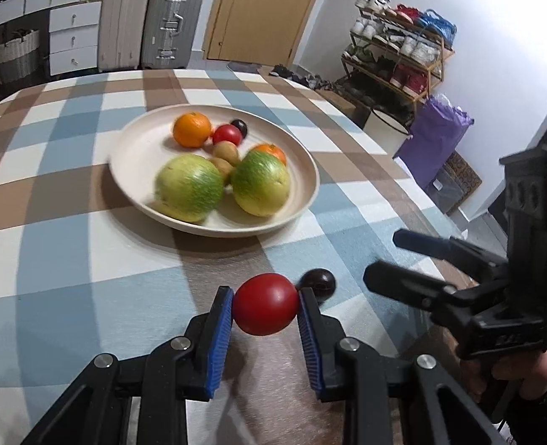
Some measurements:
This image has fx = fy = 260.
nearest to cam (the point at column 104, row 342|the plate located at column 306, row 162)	the point at column 104, row 342
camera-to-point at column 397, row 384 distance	6 centimeters
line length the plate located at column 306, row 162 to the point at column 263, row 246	11 centimeters
